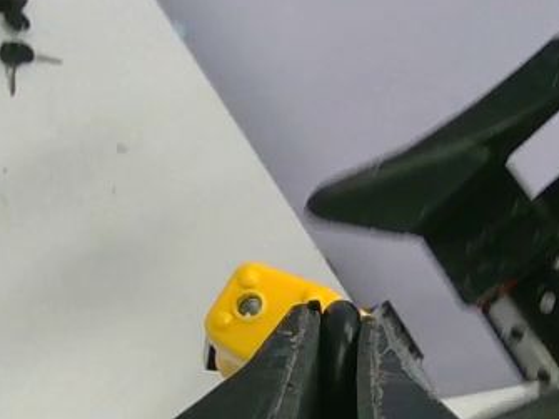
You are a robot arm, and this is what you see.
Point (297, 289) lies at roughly 18.0 cm from the camera.
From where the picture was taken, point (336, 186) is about 25.1 cm away.
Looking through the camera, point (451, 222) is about 29.3 cm away.
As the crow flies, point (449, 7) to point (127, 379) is 50.3 cm.
